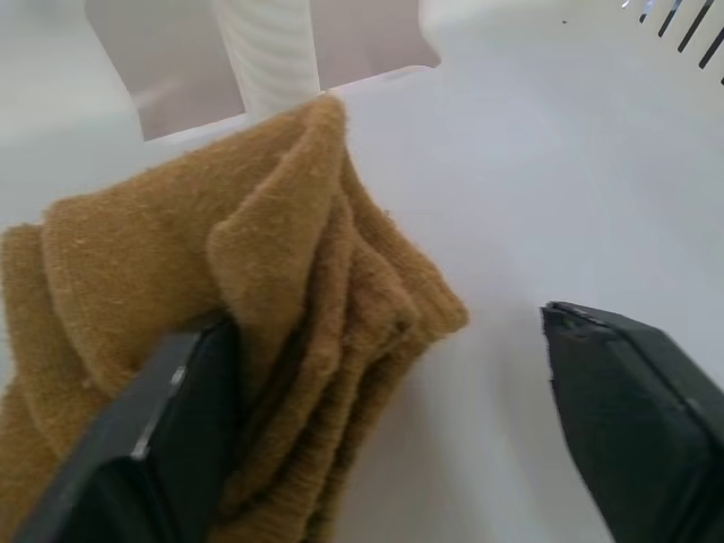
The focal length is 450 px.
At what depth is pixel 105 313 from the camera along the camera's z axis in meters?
0.084

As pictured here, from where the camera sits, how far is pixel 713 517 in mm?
56

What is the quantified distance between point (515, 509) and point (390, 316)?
4.7 cm

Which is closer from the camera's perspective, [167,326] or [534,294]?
[167,326]

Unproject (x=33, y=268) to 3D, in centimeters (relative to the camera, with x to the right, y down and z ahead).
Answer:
(-6.8, 0.0, 9.4)

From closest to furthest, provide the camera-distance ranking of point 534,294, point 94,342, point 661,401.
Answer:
point 661,401 < point 94,342 < point 534,294

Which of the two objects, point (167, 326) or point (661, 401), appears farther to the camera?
point (167, 326)

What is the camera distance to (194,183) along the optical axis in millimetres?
91

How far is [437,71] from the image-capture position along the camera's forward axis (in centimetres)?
16.0

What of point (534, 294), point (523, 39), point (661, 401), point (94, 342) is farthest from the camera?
point (523, 39)

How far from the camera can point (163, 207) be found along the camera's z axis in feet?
0.301

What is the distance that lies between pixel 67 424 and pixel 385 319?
6.5 cm

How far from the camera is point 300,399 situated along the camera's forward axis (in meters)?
0.078

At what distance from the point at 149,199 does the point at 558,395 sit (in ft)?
0.302

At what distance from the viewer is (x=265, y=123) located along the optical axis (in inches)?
3.71

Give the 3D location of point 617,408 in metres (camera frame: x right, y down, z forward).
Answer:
(0.041, 0.022, 0.069)

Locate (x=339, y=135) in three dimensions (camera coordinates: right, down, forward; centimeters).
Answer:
(-0.3, -2.7, 8.8)

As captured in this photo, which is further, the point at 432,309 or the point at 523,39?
the point at 523,39

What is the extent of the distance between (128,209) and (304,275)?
4.2 centimetres

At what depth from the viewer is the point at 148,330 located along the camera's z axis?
8.6 centimetres

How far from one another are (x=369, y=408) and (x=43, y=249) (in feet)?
0.243

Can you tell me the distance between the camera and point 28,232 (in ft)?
0.315

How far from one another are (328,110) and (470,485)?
3.21 inches
